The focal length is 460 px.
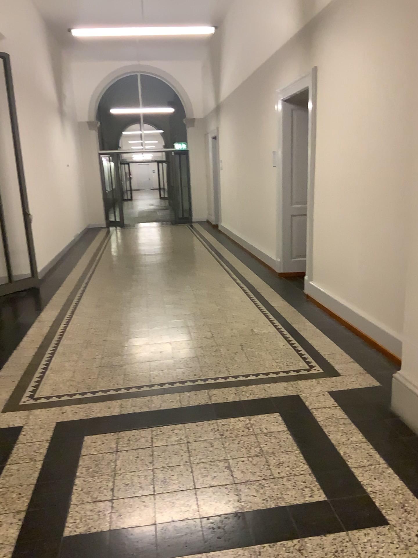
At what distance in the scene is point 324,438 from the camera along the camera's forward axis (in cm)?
262

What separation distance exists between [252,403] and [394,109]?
2304 mm

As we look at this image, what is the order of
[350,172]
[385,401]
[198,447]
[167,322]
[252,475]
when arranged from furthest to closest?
[167,322]
[350,172]
[385,401]
[198,447]
[252,475]

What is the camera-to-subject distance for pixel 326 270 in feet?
15.5

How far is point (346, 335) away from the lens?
4.13m

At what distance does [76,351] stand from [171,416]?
1.45 metres

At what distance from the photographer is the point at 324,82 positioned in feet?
15.0

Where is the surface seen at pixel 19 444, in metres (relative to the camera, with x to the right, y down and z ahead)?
(-1.10, 1.00, 2.69)

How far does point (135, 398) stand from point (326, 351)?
5.35 feet

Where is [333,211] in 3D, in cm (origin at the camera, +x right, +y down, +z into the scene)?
(122, -60, 451)

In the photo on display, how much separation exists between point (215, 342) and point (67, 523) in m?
2.19

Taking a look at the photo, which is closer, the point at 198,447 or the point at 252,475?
the point at 252,475

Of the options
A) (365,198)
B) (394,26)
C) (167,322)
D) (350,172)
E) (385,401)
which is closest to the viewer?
(385,401)

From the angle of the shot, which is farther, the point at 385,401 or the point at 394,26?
the point at 394,26

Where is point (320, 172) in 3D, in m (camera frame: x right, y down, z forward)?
(1.14, -1.02, 4.71)

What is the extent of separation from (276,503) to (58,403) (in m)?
1.68

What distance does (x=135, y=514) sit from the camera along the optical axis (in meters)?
2.11

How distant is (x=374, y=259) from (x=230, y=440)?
196cm

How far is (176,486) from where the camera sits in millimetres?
2281

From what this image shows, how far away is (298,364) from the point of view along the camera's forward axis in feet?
11.8

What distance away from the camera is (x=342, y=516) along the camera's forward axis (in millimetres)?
2037

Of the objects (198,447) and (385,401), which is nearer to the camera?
(198,447)

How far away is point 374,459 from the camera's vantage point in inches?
94.7
